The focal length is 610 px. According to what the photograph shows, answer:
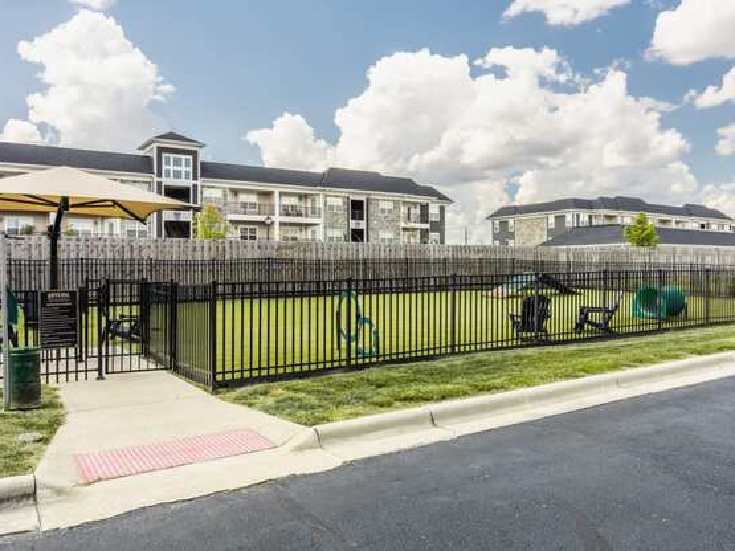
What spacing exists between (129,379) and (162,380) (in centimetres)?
52

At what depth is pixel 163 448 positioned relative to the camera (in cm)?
558

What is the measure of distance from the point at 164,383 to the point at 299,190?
161 ft

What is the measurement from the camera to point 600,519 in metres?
4.11

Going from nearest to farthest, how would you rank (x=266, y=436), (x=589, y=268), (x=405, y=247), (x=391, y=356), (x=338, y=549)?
(x=338, y=549), (x=266, y=436), (x=391, y=356), (x=405, y=247), (x=589, y=268)

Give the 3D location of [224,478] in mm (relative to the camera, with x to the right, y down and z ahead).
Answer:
(-1159, 1646, 4934)

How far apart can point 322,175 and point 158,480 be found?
186 feet

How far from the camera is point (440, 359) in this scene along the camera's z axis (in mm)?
10239

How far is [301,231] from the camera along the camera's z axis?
58128 mm

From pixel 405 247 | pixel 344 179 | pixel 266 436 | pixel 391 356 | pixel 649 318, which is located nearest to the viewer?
pixel 266 436

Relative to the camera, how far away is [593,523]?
4.05 metres

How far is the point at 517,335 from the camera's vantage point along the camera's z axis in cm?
1274

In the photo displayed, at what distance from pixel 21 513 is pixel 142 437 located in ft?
5.10

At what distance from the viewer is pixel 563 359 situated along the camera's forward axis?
10.2 m

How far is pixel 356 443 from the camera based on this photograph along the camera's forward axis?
5991mm

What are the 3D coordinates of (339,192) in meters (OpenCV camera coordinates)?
(-2.65, -7.87, 58.04)

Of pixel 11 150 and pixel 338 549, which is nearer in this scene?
pixel 338 549

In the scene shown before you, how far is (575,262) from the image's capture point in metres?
35.8

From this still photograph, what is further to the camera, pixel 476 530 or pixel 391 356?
pixel 391 356

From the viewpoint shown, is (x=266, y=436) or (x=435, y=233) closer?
(x=266, y=436)

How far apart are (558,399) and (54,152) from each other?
4767 centimetres

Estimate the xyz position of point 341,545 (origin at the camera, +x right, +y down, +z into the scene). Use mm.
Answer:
(-162, 1651, 3739)

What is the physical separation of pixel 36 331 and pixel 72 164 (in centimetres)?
3848
